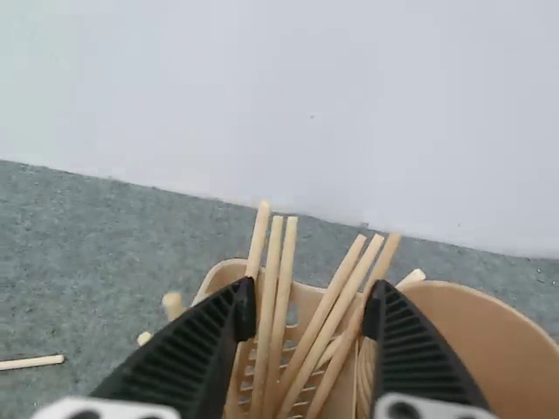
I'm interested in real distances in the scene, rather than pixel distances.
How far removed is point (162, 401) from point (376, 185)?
419mm

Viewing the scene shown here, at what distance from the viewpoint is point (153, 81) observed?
406 mm

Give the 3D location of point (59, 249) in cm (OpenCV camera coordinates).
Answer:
(-20.0, 3.4, 35.0)

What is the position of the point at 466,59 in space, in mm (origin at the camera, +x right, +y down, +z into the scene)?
(175, -146, 383)

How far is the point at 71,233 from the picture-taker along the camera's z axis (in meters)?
0.366

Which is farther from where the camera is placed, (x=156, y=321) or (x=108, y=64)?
(x=108, y=64)

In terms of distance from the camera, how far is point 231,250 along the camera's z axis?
0.391m

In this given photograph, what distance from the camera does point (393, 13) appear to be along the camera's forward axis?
36.0 centimetres

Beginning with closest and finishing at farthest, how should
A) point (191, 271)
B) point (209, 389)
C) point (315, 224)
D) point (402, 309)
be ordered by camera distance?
1. point (209, 389)
2. point (402, 309)
3. point (191, 271)
4. point (315, 224)

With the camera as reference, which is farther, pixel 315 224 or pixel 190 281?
pixel 315 224

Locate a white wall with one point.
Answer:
(349, 105)

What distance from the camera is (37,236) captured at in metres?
0.355

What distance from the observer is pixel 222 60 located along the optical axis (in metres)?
0.391

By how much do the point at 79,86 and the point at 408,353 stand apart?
43.2 centimetres

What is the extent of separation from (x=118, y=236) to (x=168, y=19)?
0.209m

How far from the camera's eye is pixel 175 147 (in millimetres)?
449

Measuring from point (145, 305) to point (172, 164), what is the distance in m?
0.190

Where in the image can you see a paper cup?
(476, 336)

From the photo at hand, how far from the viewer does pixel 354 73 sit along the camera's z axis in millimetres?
394
